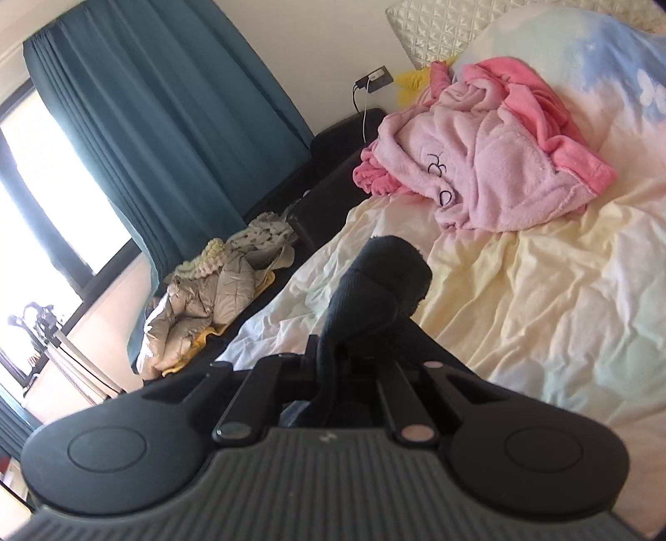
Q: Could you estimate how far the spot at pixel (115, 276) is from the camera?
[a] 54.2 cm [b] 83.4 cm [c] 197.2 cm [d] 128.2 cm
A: d
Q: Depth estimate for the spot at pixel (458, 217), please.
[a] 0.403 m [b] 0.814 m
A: a
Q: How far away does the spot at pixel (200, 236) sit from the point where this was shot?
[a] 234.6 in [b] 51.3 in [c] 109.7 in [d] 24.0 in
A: b
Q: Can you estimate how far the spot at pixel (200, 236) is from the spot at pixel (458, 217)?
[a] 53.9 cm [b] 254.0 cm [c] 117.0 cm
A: c
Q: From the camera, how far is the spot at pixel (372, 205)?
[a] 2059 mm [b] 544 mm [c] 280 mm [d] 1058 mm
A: b
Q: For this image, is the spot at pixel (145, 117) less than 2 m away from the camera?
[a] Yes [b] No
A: a
